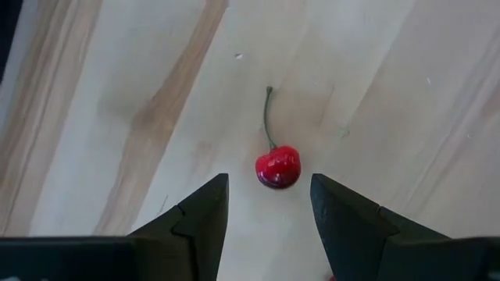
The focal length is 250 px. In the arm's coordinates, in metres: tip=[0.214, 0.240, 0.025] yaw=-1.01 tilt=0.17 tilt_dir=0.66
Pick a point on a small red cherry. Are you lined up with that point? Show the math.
Small red cherry: at (278, 165)
Where the gripper would land: (271, 169)
Error right in the picture ≈ 0.004 m
Error up in the picture ≈ 0.002 m
Picture right, in the arm's axes = (cos(yaw), sin(yaw)) = (cos(-1.01), sin(-1.01)) = (0.532, -0.847)
Picture up, in the arm's axes = (-sin(yaw), cos(yaw)) = (0.847, 0.532)
Move = error right × picture right + error up × picture up = 0.004 × (0.532, -0.847) + 0.002 × (0.847, 0.532) = (0.004, -0.002) m
Goal = tip + move = (0.214, 0.240) + (0.004, -0.002) = (0.218, 0.238) m
Distance to move = √(0.004² + (-0.002)²) = 0.004 m
Lined up (within 0.02 m)? 0.004 < 0.02, so yes
